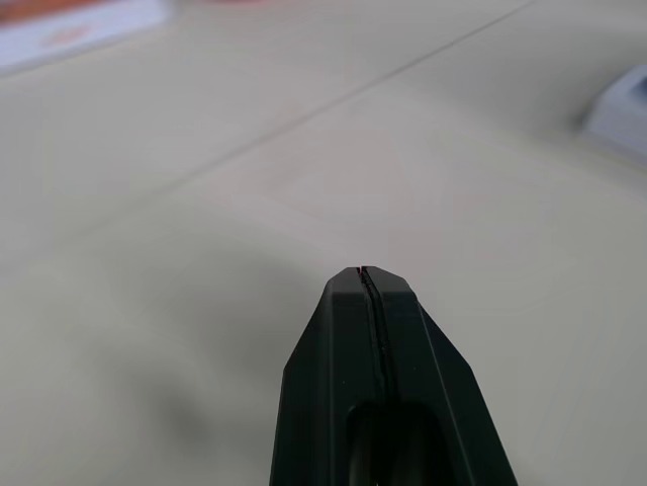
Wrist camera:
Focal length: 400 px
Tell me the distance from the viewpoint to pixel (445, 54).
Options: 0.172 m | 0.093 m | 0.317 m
0.317 m
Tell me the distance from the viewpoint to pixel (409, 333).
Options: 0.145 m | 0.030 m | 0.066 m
0.066 m
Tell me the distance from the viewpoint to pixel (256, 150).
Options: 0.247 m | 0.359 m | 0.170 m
0.247 m
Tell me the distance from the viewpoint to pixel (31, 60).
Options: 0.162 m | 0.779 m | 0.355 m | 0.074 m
0.355 m
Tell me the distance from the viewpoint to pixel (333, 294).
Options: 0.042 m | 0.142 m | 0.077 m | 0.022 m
0.077 m
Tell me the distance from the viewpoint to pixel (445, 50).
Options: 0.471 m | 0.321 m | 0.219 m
0.321 m
